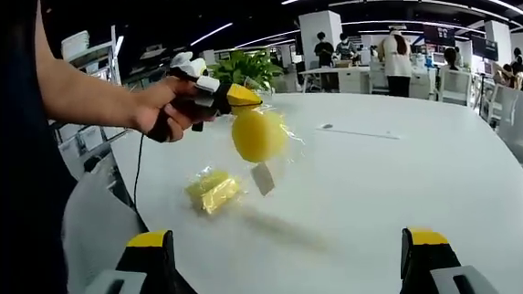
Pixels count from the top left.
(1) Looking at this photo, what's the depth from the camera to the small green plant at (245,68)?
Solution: about 31.7 inches
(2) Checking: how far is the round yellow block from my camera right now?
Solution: about 9.9 inches
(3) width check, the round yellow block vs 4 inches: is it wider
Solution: no
